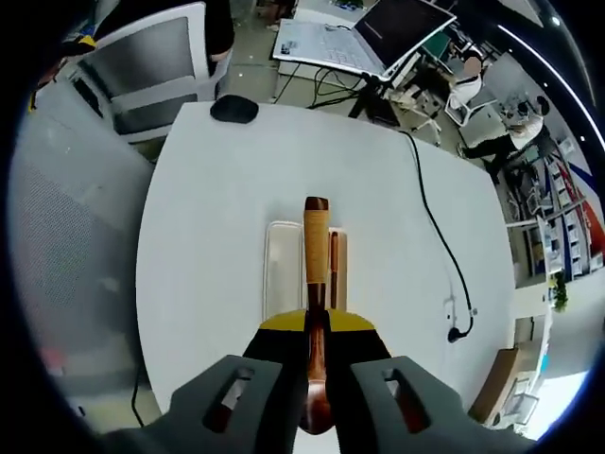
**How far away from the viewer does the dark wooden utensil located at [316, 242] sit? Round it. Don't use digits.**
twelve centimetres

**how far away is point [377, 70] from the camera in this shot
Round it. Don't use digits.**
thirty-five centimetres

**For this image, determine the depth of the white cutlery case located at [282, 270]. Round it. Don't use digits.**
twenty-eight centimetres

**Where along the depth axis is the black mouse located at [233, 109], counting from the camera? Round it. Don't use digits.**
thirty-two centimetres

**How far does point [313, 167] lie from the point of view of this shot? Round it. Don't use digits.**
thirty-five centimetres

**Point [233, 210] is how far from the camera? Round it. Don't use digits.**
twenty-nine centimetres

